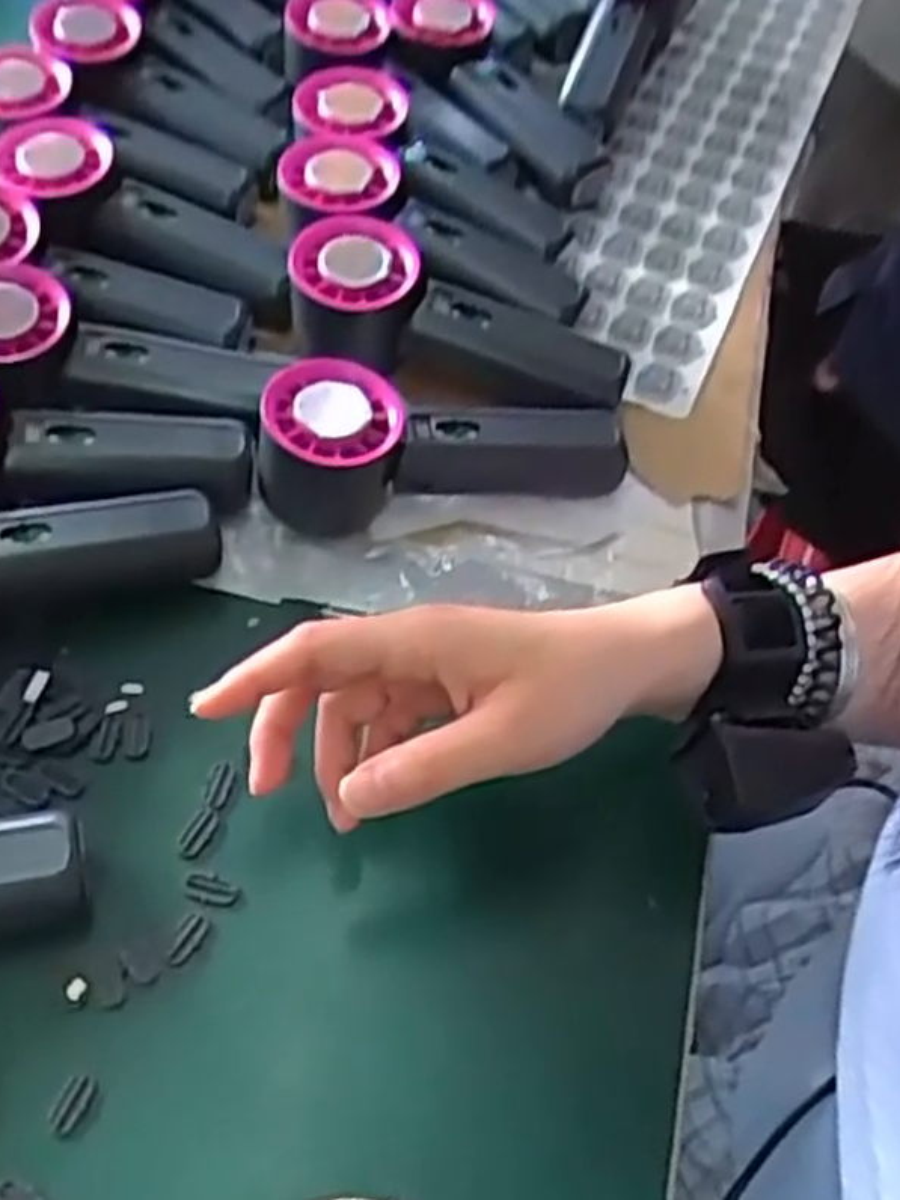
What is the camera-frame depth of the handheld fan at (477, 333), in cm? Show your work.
Opposite edges: (287, 274), (628, 361)
Physical size parallel to the image plane ≈ 16.2 cm
Size in pixels = sqrt((628 - 287)^2 + (361 - 274)^2) = 352 px
Focal length ≈ 1160 px
Distance from the camera = focal length * physical size / size in pixels = 1160 * 16.2 / 352 = 53.4 cm
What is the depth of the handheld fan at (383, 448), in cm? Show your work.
Opposite edges: (256, 446), (625, 446)
Physical size parallel to the image plane ≈ 15.9 cm
Size in pixels = 625 - 256 = 369 px
Distance from the camera = focal length * physical size / size in pixels = 1160 * 15.9 / 369 = 50.0 cm
